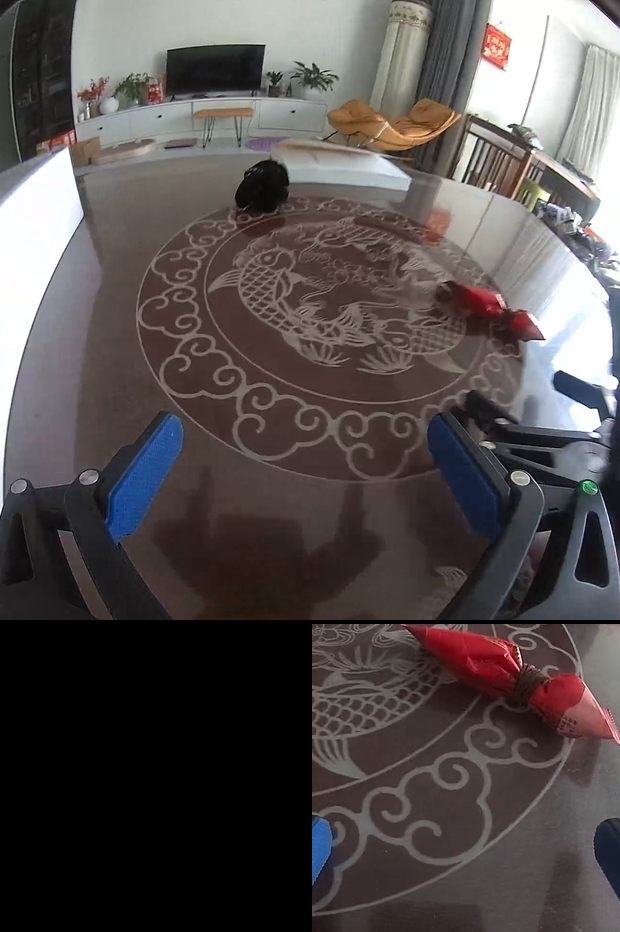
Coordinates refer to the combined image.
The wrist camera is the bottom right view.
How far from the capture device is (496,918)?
0.113 m

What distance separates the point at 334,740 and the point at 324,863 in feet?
0.193

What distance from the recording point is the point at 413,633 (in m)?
0.145

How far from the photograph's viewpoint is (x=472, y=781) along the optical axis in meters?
0.139

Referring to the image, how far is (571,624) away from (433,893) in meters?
0.205

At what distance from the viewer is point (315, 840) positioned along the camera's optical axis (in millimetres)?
103

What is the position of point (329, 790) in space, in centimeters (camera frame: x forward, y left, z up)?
(12.8, 5.9, -0.7)

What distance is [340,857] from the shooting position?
116 mm

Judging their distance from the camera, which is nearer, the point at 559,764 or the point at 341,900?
the point at 341,900

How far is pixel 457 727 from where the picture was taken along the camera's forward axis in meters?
0.151

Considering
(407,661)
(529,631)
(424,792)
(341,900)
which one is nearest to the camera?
(341,900)

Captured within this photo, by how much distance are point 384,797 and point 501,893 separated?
0.201 feet

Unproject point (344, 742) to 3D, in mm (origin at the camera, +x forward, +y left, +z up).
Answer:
(140, 57, 15)

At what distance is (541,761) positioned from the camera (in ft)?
0.483

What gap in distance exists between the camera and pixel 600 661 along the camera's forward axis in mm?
190

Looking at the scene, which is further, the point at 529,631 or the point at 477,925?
the point at 529,631

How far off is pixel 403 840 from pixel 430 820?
0.046 feet
